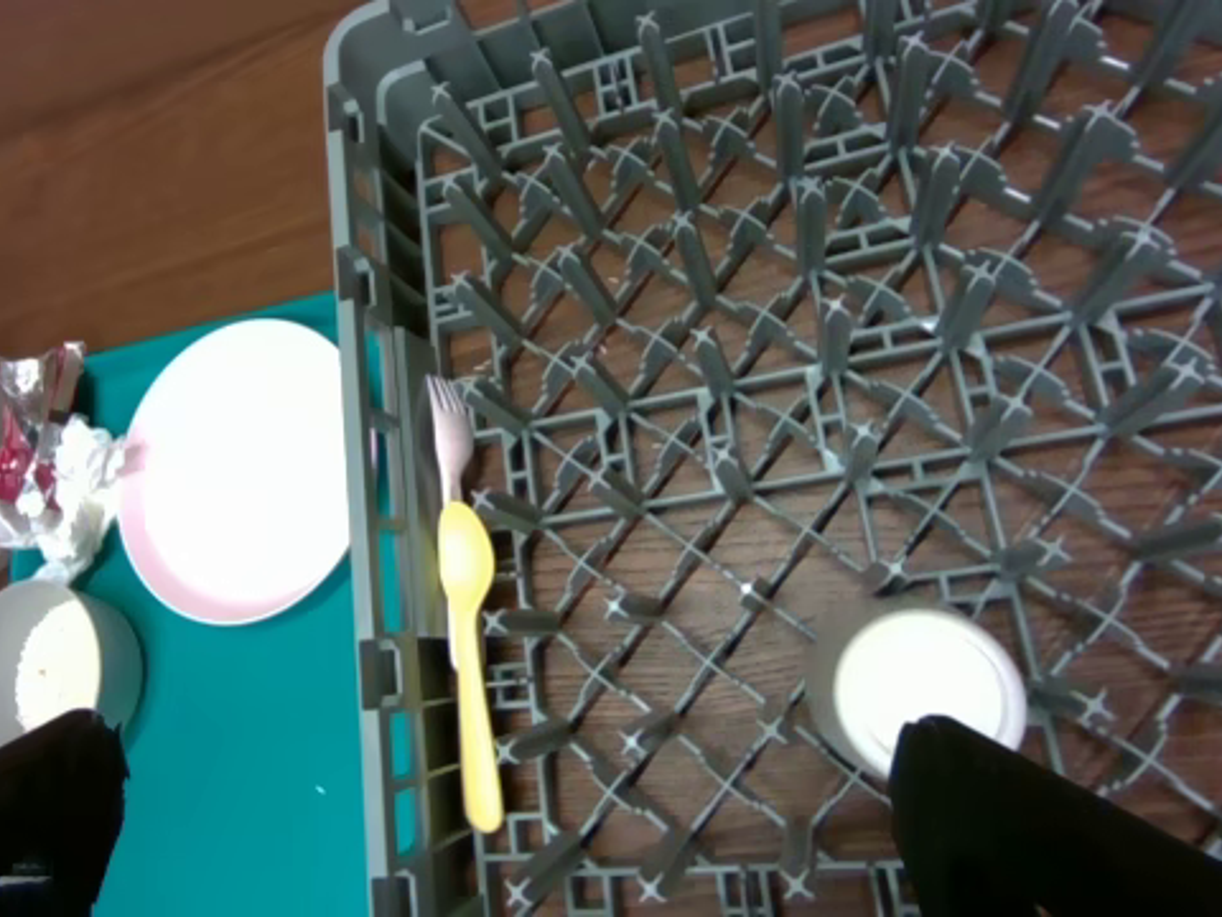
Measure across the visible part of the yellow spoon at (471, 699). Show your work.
True size ~ 15.2 cm
Edge pixels: (463, 505), (477, 828)
Apparent size = sqrt((477 - 463)**2 + (828 - 505)**2) = 323 px
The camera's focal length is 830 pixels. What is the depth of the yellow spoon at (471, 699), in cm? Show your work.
Distance from the camera = focal length * true size / apparent size = 830 * 15.2 / 323 = 39.1 cm
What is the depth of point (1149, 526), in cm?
33.9
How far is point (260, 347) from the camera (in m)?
0.52
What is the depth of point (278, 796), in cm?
46.2
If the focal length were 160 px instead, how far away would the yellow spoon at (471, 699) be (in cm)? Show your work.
Distance from the camera = focal length * true size / apparent size = 160 * 15.2 / 323 = 7.5 cm
